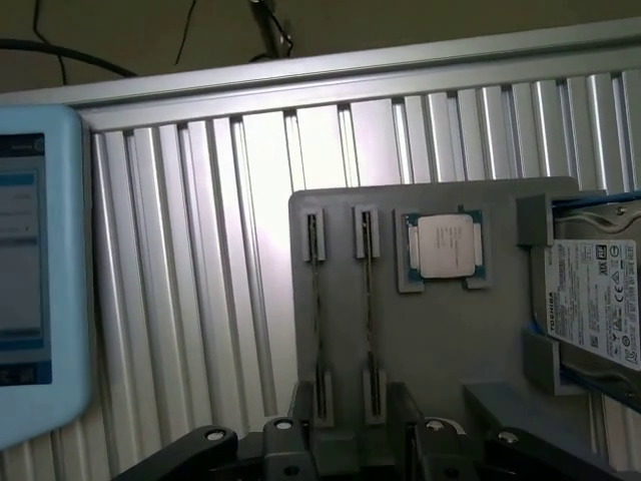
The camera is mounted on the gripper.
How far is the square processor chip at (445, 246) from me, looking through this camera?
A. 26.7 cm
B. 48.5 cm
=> A.
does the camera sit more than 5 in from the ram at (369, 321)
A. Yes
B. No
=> A.
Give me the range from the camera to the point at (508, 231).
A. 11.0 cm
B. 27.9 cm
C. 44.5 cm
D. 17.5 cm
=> B.
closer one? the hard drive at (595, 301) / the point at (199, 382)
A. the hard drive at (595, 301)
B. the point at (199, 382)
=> A.
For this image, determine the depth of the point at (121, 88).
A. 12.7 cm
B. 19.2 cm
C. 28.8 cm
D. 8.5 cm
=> C.
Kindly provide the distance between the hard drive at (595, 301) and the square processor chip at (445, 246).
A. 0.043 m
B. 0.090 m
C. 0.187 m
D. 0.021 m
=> B.
